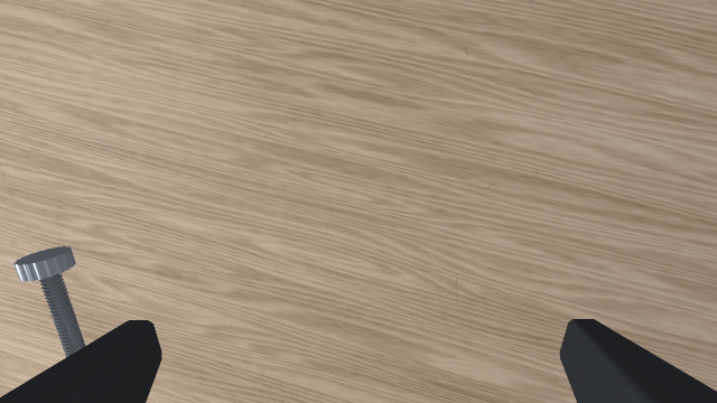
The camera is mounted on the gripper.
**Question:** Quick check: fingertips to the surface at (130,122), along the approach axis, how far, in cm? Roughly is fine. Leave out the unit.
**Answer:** 17

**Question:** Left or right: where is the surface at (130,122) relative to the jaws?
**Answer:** left

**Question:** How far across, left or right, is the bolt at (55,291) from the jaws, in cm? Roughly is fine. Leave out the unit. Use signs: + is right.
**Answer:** -18

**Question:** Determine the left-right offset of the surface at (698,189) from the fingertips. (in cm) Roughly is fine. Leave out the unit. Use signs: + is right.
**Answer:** 16

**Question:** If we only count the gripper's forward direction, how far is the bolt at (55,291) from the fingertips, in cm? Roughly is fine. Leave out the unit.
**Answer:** 14

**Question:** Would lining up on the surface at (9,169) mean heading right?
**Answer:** Nope.

